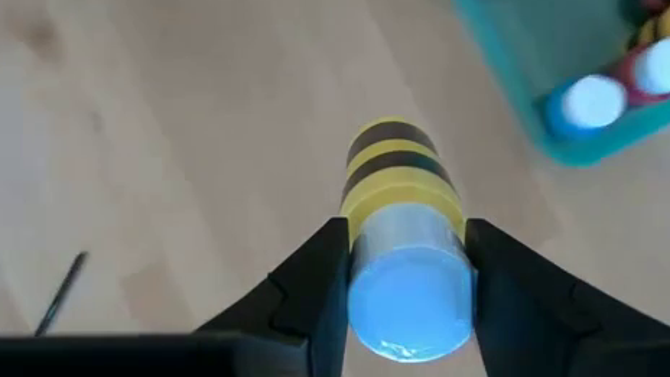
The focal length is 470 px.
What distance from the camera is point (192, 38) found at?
37.5cm

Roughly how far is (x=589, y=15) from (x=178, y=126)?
0.32 m

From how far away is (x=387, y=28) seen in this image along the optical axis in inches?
13.54

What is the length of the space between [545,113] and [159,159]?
0.953ft

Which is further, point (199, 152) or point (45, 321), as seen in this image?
point (45, 321)

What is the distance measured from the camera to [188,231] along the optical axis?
1.258 ft

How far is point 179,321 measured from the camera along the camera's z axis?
0.39m

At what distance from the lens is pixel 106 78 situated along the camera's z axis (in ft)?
1.29

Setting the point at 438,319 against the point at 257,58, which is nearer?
the point at 438,319

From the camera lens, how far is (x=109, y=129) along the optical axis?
1.292 ft

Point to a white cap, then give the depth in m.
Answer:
(410, 301), 0.089 m

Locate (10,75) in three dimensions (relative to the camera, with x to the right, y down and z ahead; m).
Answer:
(-0.274, -0.096, 0.410)

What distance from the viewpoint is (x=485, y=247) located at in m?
0.09

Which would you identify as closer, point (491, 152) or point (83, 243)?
point (491, 152)

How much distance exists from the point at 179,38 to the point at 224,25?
0.127 feet

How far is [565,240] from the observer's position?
1.069ft

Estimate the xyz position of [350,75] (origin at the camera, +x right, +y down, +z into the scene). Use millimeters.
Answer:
(12, -86, 352)

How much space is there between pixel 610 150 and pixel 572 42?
104 millimetres
